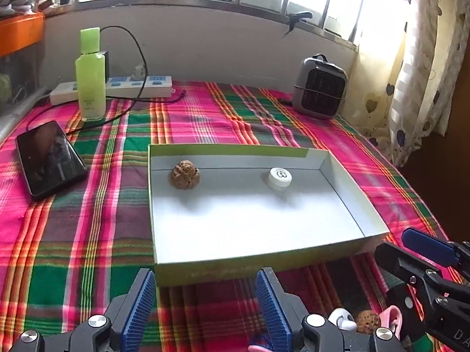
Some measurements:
[request] Sweeping across the image from its right edge, which of the black phone or the power strip would the gripper draw level with first?
[reply] the power strip
[request] Suppose the walnut is dragged straight away from the black phone. Which way does it move in the camera's view, left or right?
[reply] right
[request] To increase the gap between the walnut and the white cap near (280,178) by moving only the walnut, do I sweep it left or right in the image?
[reply] left
[request] From the camera's viewpoint, should the white cap near (280,178) be moved left or right to close the sideways gap to the power strip?
[reply] left
[request] To hold on to the shallow green box near (343,189) for as long as possible while panning, which way should the camera go, right or left?
[reply] right
[request] Suppose a person claims the white cap near (280,178) is farther from the lens than the power strip. Is that person right or wrong?
[reply] wrong
